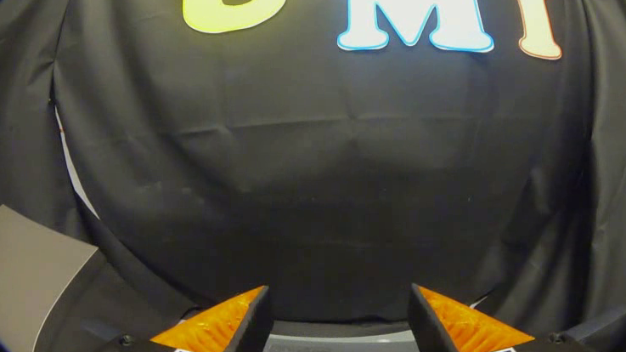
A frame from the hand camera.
measured depth of the black booth wall at (338, 166): 0.672 m
